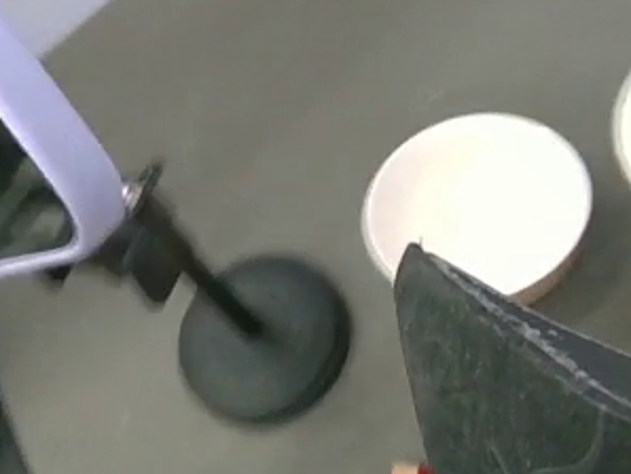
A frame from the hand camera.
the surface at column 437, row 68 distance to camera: 602 mm.
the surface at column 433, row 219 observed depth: 508 mm.
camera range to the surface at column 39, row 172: 133 mm.
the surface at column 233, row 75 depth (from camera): 674 mm.
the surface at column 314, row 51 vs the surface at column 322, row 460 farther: The surface at column 314, row 51.
